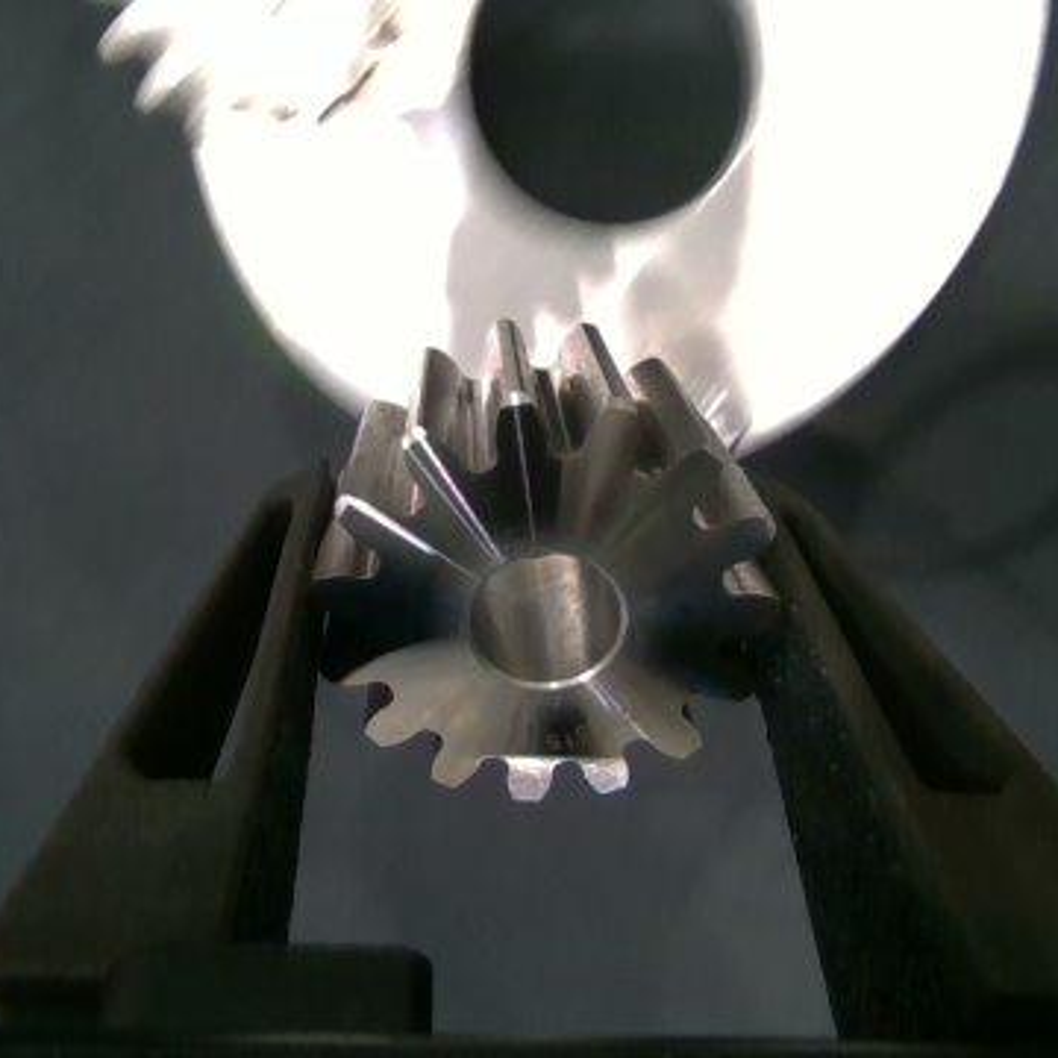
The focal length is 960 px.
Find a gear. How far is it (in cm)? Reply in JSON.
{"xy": [551, 533], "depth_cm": 10.0}
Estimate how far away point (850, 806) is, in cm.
8.4
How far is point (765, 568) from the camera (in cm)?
10.3
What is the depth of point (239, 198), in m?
0.169
